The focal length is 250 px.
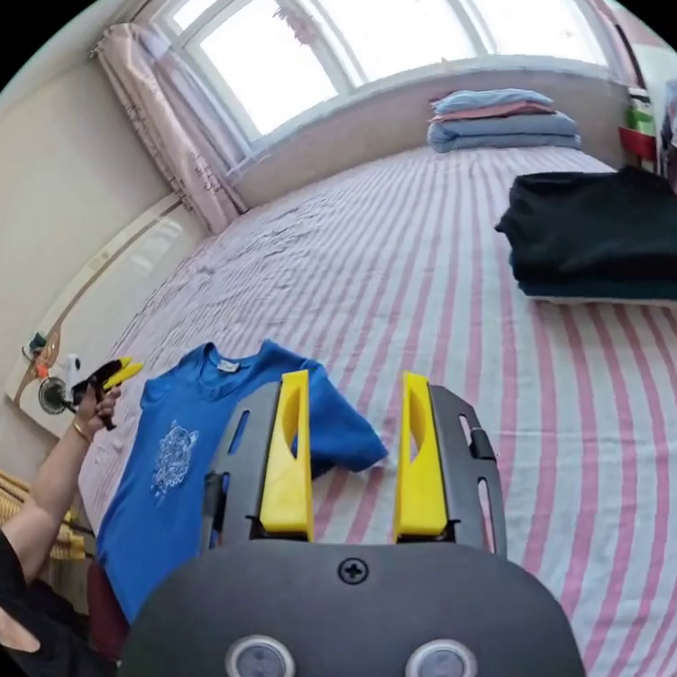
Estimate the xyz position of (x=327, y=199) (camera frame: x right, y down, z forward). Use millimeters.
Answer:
(-63, -723, 1236)

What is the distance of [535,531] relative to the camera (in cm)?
13.5

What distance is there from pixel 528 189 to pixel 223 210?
2.754m

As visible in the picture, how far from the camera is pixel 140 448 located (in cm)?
54.9

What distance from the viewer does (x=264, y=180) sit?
7.246ft

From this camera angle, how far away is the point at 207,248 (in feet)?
7.105

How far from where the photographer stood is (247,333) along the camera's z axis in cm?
63.8

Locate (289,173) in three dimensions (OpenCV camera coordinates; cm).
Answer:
(-45.7, -151.9, 208.3)

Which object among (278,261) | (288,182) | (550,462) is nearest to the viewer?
(550,462)

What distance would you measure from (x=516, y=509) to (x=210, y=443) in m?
0.481

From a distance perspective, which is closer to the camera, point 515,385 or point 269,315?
point 515,385

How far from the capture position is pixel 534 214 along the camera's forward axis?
0.977 ft

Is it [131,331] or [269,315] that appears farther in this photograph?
[131,331]

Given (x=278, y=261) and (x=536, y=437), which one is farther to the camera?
(x=278, y=261)

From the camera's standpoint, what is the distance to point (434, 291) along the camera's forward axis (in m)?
0.408

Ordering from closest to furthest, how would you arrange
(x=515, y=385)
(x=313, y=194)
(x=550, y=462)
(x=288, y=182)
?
(x=550, y=462), (x=515, y=385), (x=313, y=194), (x=288, y=182)

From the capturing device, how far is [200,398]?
532 mm

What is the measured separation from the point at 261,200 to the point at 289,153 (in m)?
0.617

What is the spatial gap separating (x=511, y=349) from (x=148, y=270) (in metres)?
2.862

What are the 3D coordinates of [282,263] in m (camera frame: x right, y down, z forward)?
(-0.192, -0.259, 0.853)

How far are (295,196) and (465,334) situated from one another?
6.351 feet

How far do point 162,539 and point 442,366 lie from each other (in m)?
0.586

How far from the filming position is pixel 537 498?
154 millimetres
